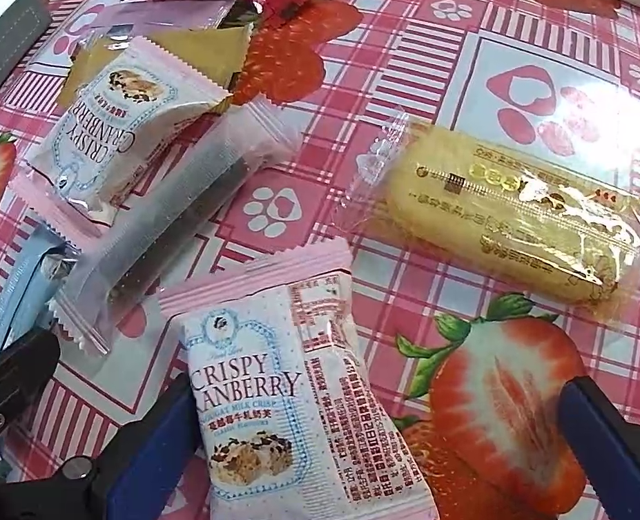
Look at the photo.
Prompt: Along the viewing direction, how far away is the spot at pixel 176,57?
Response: ~0.146 m

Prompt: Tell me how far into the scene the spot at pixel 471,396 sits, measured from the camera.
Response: ~0.106 m

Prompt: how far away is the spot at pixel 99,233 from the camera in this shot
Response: ~0.127 m

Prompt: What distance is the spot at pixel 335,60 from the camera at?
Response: ~0.155 m

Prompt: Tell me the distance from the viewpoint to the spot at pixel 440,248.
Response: ~0.122 m

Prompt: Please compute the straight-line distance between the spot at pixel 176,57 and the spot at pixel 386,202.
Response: ~0.102 m

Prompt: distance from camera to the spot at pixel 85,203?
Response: ~0.126 m

